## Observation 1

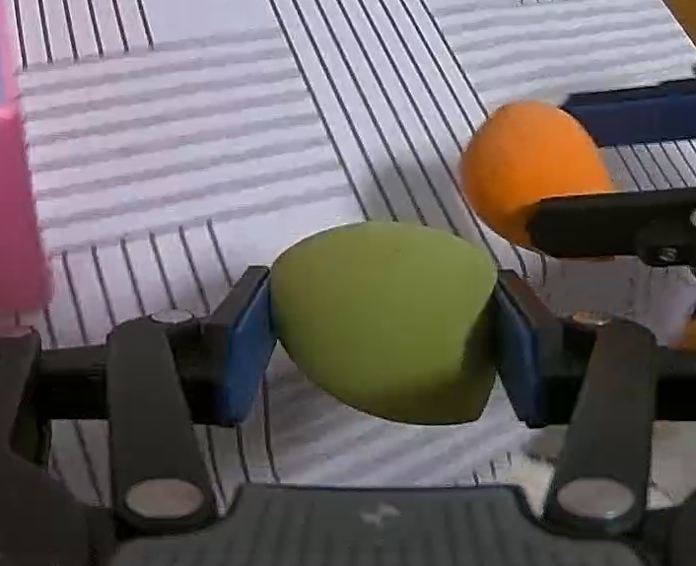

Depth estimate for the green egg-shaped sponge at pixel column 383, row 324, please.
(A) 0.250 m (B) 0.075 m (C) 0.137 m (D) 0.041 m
(C)
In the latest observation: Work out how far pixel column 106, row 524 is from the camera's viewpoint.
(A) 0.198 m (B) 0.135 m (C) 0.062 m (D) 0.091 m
(C)
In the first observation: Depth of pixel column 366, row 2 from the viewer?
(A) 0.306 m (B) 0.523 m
(A)
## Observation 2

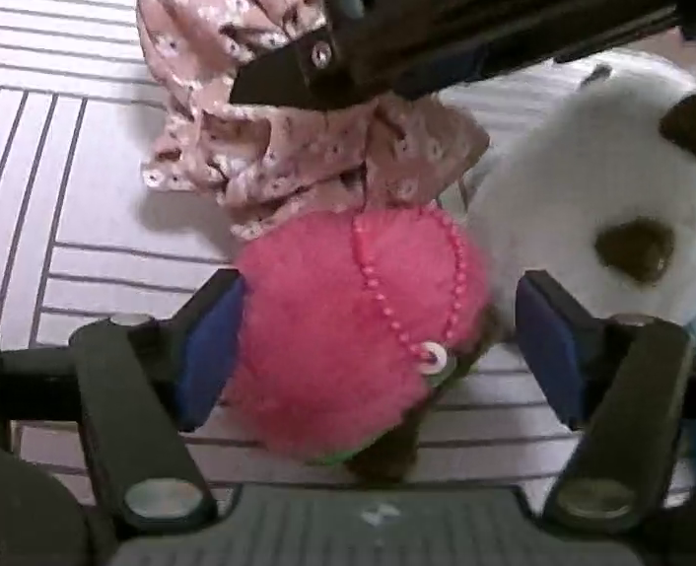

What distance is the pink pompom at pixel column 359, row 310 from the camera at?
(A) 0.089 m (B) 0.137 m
(B)
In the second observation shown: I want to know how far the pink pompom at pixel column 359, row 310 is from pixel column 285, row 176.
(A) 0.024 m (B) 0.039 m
(B)
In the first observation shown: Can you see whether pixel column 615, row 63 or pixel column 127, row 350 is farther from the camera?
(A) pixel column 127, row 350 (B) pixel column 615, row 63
(B)
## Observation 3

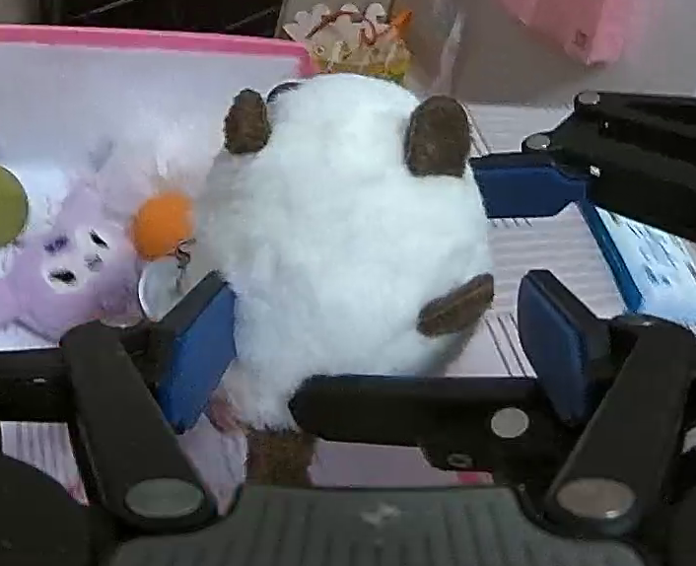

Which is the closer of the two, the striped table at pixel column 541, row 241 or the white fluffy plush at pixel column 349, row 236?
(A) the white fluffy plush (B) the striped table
(A)
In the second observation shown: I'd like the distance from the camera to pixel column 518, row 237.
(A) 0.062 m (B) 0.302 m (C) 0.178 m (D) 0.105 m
(C)
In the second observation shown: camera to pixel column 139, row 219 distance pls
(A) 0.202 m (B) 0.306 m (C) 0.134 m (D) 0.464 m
(A)
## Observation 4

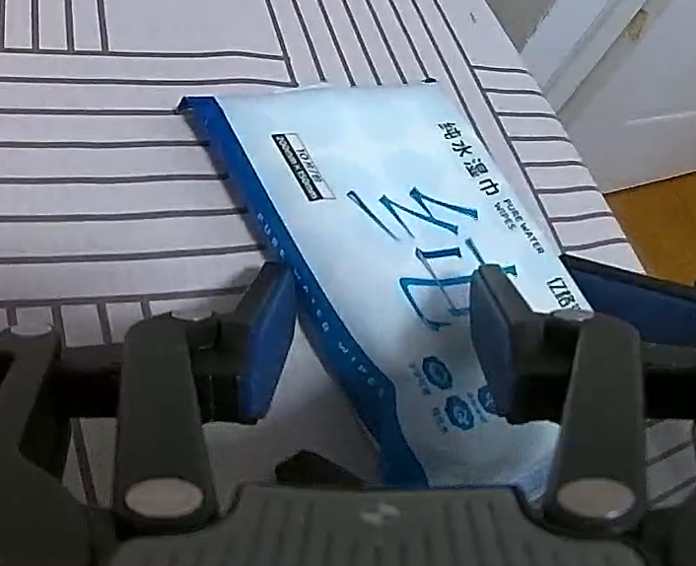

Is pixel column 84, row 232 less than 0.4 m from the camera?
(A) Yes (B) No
(A)
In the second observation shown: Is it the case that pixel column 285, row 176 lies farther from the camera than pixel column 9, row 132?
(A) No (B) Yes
(A)
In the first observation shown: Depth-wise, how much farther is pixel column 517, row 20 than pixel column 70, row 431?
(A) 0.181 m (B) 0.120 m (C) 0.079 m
(B)
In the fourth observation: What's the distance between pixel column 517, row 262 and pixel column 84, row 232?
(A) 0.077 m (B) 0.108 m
(B)
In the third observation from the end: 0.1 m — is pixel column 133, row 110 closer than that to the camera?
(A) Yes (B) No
(B)
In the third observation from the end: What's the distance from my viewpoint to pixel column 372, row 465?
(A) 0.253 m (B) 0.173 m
(B)
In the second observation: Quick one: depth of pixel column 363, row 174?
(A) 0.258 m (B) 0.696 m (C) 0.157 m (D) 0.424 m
(C)
